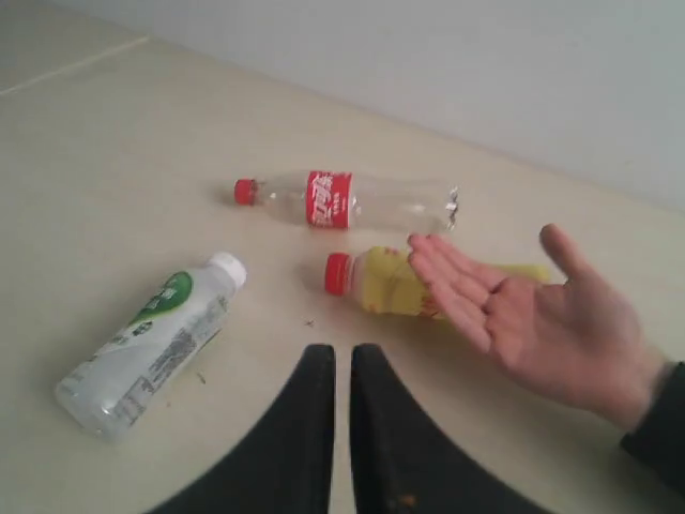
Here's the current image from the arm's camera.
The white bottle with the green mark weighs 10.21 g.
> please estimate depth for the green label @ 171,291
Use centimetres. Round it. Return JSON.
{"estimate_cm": 44}
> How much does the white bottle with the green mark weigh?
It weighs 10.21 g.
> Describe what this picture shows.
Three plastic bottles lie on a pale surface while a person's open hand reaches in from the right and a dark gripper shows at the bottom.
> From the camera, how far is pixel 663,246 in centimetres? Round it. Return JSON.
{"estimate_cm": 58}
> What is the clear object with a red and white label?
an empty plastic bottle
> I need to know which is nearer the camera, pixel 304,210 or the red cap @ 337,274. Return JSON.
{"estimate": "red cap @ 337,274"}
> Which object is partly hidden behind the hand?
the yellow bottle
